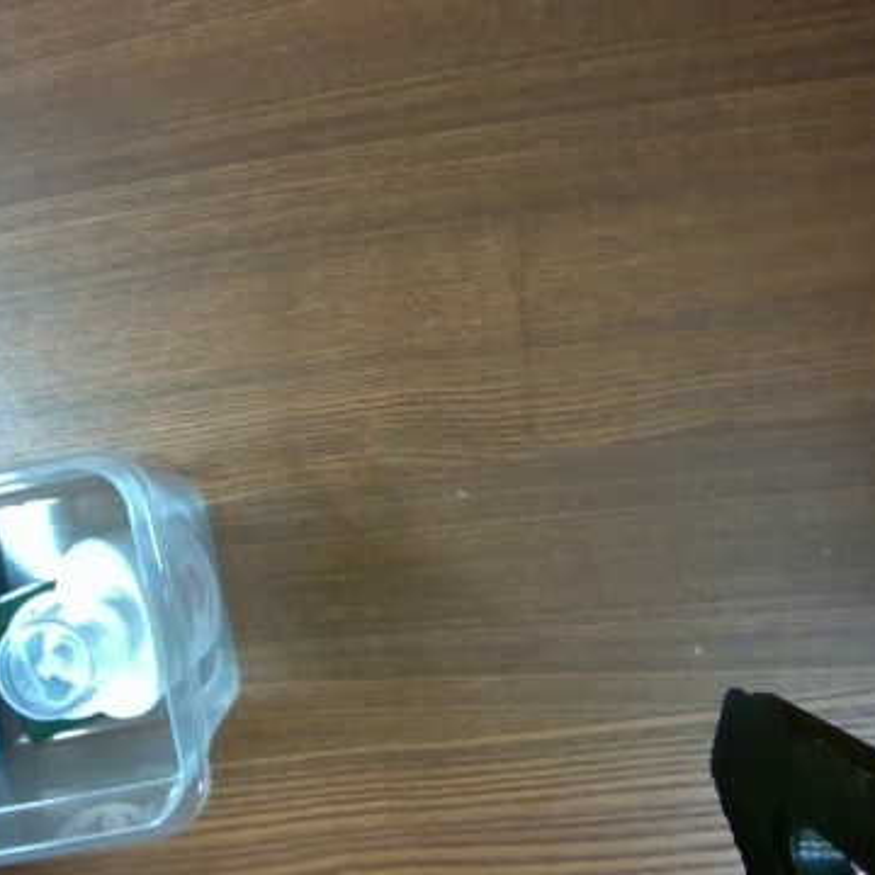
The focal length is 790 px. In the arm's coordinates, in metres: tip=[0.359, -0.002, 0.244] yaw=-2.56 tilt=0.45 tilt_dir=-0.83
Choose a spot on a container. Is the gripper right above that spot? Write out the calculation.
Container: at (91, 786)
Where the gripper would land: (405, 524)
Error right in the picture ≈ -0.145 m
Error up in the picture ≈ -0.125 m
Picture right, in the arm's axes = (cos(yaw), sin(yaw)) = (cos(-2.56), sin(-2.56)) = (-0.836, -0.549)
Picture up, in the arm's axes = (-sin(yaw), cos(yaw)) = (0.549, -0.836)
Move = error right × picture right + error up × picture up = -0.145 × (-0.836, -0.549) + (-0.125) × (0.549, -0.836) = (0.053, 0.184) m
New position = tip + move = (0.359, -0.002) + (0.053, 0.184) = (0.412, 0.182) m
Length of the move = √(0.053² + 0.184²) = 0.191 m
Lined up (within 0.02 m)? 0.191 ≥ 0.02, so no
